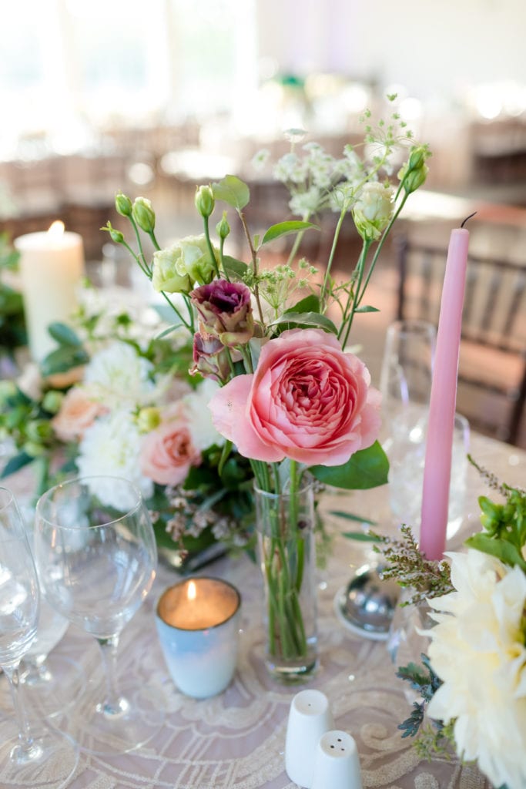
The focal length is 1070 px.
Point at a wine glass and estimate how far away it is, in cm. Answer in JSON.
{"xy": [98, 592], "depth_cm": 81.9}
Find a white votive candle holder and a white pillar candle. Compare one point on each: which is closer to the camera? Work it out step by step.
White votive candle holder: at (199, 634), depth ~ 82.9 cm
White pillar candle: at (48, 282), depth ~ 124.2 cm
Compare the depths: 82.9 < 124.2
Closer to the camera: white votive candle holder
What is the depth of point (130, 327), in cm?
111.2
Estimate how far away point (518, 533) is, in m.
0.678
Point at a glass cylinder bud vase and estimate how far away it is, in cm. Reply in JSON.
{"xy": [288, 582], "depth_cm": 83.5}
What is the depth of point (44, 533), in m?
0.793
